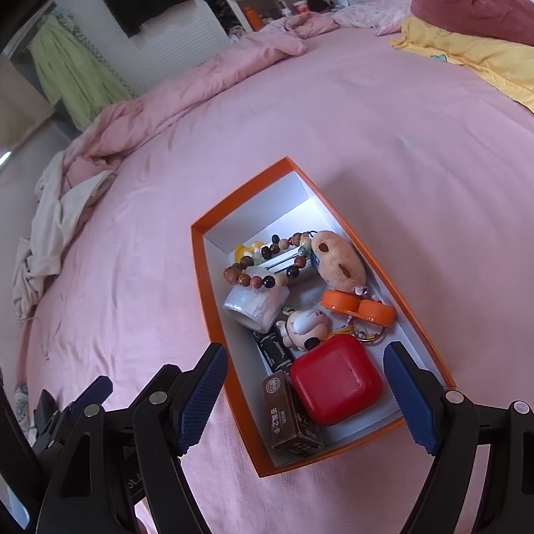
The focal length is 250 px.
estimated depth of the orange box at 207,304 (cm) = 19
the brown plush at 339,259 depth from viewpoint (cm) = 17
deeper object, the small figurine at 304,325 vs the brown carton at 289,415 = small figurine
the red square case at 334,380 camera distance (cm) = 14
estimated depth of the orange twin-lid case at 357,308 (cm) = 18
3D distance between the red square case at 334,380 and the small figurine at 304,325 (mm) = 53
